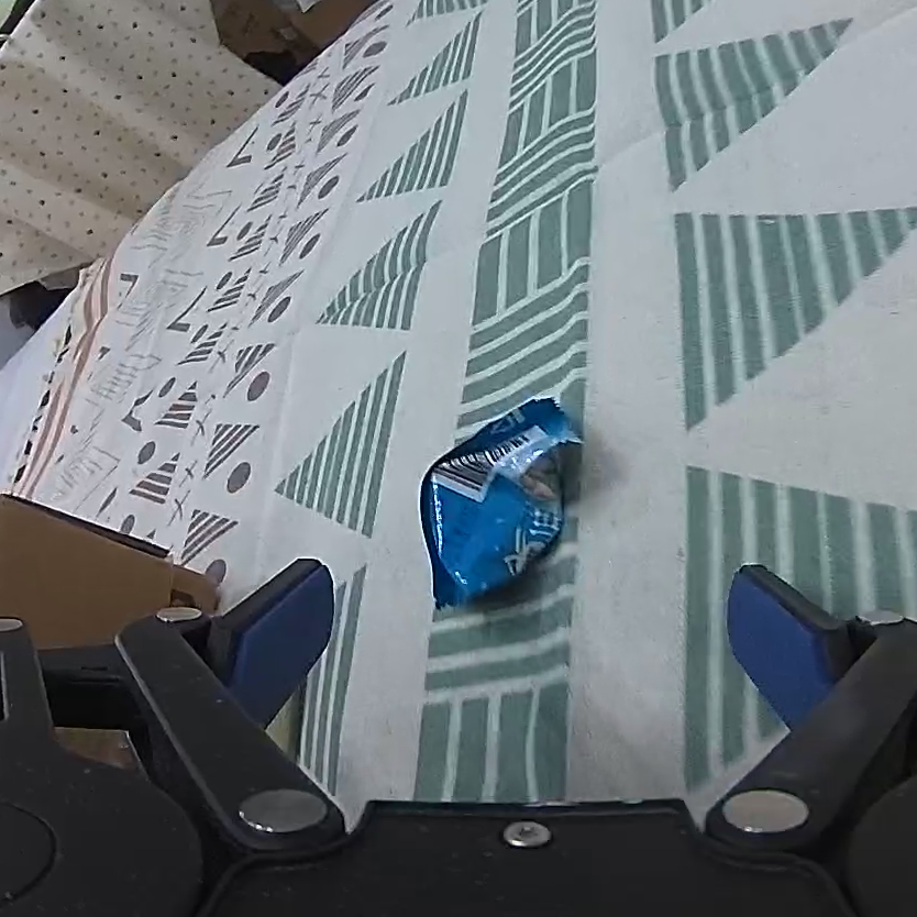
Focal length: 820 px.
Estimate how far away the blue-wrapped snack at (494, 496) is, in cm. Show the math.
Physical size: about 3.4 cm
Endpoints: (463, 442), (532, 562)
Apparent size = sqrt((532 - 463)^2 + (562 - 442)^2) = 138 px
Distance = focal length * physical size / apparent size = 820 * 3.4 / 138 = 20.2 cm
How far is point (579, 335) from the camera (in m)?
0.23
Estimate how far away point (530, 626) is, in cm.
19.3
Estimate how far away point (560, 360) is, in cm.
23.6
